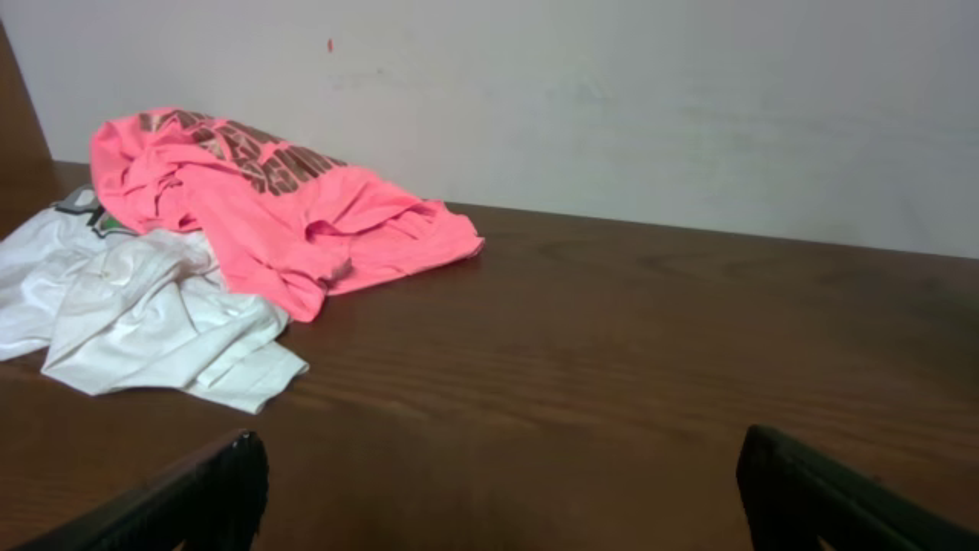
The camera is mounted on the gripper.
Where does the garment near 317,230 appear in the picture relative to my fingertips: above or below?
Above
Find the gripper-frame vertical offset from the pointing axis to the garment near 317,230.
Down: 9.5 cm
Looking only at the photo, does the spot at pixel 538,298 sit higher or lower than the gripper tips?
Higher
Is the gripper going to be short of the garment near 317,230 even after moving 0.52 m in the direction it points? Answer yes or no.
No
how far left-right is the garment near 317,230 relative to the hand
Left: 16.6 cm
